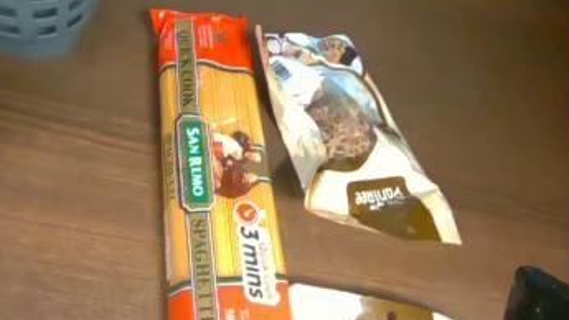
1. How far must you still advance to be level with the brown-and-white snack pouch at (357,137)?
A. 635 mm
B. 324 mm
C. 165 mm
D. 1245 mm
B
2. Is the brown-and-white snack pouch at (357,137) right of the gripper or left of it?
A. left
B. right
B
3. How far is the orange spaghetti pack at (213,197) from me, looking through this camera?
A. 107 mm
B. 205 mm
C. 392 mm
C
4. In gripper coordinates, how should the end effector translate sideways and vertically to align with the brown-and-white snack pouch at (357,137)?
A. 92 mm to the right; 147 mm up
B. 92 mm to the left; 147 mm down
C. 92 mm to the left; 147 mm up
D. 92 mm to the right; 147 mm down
D
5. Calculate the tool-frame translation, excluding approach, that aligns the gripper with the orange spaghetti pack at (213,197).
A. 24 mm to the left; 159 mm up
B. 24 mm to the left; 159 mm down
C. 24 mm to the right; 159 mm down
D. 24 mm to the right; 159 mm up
B
